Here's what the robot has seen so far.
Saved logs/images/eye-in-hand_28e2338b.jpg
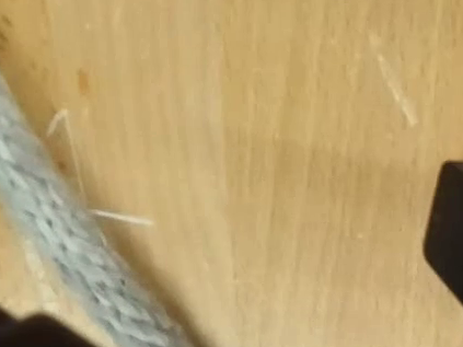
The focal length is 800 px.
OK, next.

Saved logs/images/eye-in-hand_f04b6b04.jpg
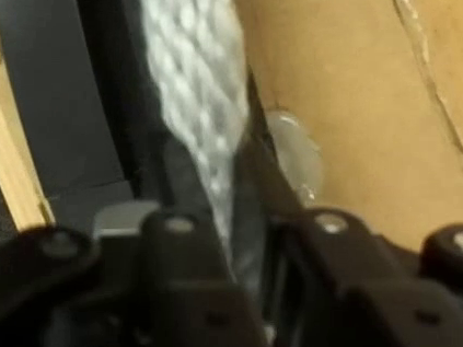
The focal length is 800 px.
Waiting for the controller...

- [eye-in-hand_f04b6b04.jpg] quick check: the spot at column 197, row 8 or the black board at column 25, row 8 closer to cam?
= spot at column 197, row 8
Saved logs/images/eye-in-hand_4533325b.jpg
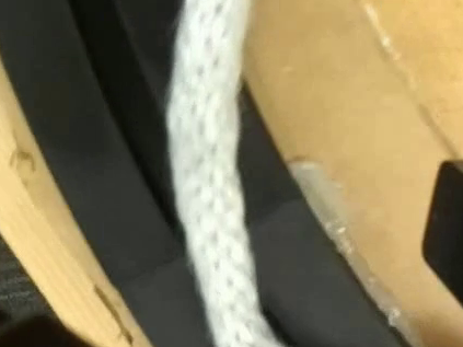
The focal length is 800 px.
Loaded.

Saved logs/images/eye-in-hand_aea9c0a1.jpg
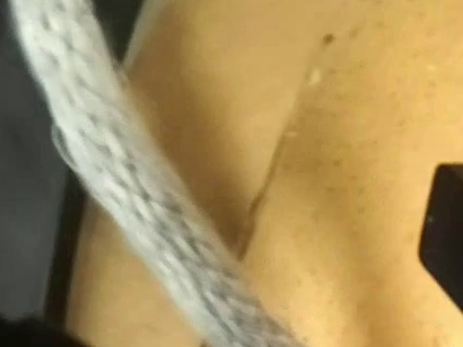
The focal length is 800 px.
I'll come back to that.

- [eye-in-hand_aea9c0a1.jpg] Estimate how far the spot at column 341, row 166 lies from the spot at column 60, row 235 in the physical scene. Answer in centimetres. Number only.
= 10.5
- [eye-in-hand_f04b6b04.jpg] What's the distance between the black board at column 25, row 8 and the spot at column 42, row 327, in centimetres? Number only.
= 12.0
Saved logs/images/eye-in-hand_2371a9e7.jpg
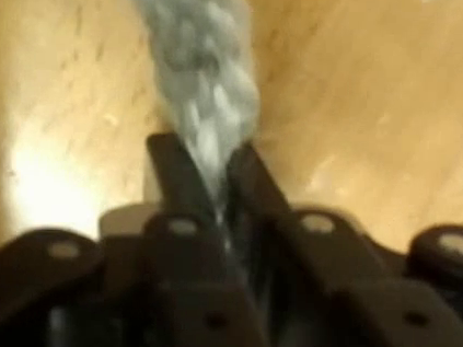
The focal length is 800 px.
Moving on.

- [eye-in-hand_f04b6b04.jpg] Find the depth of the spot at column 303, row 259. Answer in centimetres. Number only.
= 12.6
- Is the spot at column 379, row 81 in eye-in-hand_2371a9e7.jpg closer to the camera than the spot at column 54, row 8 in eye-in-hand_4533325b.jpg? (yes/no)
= yes
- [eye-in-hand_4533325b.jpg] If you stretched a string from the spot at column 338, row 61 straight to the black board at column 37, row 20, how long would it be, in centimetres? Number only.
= 12.2
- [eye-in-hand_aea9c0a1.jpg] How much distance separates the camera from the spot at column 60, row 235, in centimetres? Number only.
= 17.5
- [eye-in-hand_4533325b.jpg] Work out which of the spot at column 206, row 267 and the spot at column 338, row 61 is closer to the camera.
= spot at column 206, row 267
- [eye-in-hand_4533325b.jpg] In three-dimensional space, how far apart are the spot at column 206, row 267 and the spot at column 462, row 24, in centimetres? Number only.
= 13.3
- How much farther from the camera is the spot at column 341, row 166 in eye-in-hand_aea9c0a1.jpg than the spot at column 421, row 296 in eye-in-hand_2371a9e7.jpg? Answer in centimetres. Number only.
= 14.4
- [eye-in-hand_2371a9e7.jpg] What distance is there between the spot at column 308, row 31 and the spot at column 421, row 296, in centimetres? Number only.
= 6.5
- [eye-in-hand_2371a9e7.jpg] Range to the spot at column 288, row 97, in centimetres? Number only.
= 16.2
